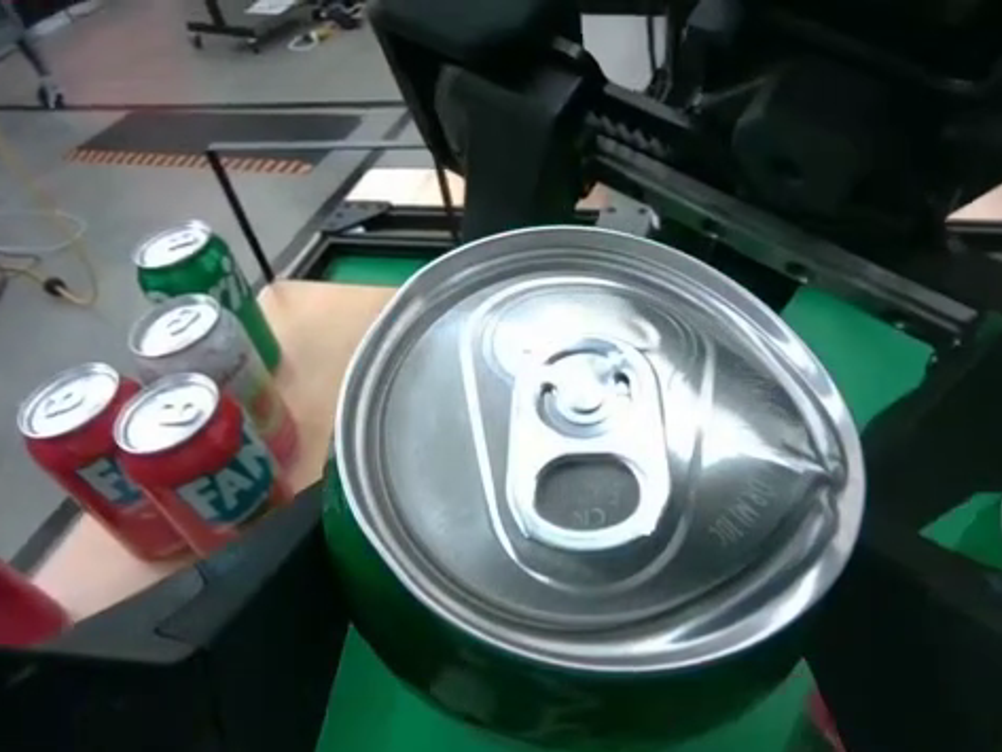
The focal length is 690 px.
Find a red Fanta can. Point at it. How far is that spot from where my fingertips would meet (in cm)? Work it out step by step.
Where the fingertips would meet: pixel (567, 507), depth ≈ 11.0 cm
Red Fanta can: pixel (198, 462), depth ≈ 33.9 cm
Forward = object depth - fingertip depth = 33.9 - 11.0 = 22.9 cm
Right of the fingertips ≈ -16.1 cm
Down from the fingertips ≈ 1.8 cm
Total distance = √(forward² + right² + down²) = √(22.9² + (-16.1)² + 1.8²) = 28.1 cm
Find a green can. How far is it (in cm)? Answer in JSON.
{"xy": [185, 257], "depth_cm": 45.5}
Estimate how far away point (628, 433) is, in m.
0.074
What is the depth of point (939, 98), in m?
0.113
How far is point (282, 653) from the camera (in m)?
0.075
